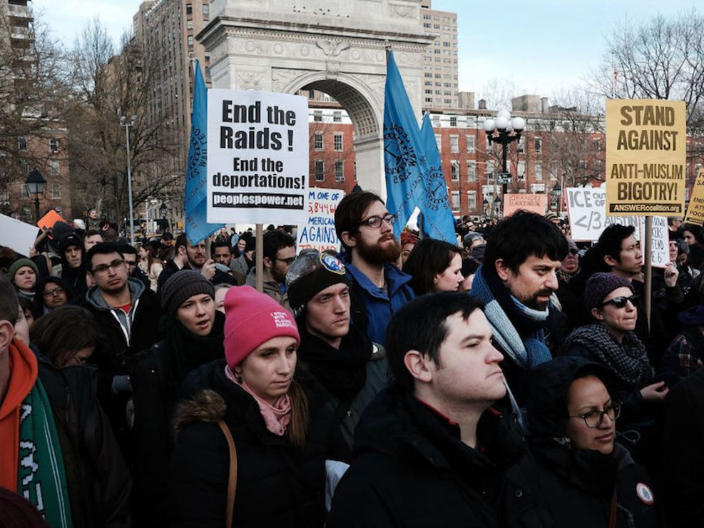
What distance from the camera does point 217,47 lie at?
3400 centimetres

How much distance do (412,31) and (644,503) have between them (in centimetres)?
3592

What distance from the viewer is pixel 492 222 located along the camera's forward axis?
81.7 feet

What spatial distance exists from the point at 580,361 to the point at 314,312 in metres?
1.34

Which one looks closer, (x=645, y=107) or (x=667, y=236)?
(x=645, y=107)

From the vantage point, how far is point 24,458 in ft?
8.07

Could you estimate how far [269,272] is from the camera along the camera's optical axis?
6890 mm

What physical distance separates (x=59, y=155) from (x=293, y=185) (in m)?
28.7

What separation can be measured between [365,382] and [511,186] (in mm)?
61688

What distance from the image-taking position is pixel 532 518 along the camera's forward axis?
7.16ft

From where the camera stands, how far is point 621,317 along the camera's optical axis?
3794mm

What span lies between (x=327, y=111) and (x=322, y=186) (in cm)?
775

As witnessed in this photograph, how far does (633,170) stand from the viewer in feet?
18.4

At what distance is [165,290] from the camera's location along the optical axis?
4076 mm

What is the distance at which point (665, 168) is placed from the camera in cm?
564

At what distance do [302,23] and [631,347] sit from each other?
32.2 m

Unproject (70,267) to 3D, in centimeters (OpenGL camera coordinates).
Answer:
(-334, -5, -819)

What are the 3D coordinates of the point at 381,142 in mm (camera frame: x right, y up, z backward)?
(1468, 6107, -34520)

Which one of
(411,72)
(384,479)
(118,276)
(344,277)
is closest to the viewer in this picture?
(384,479)

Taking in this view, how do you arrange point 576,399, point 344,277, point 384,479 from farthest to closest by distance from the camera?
point 344,277 → point 576,399 → point 384,479

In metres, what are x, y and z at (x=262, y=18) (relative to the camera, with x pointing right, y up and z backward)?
(-4.22, 11.59, -32.57)

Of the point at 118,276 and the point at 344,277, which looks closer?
the point at 344,277

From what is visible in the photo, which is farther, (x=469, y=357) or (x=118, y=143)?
(x=118, y=143)
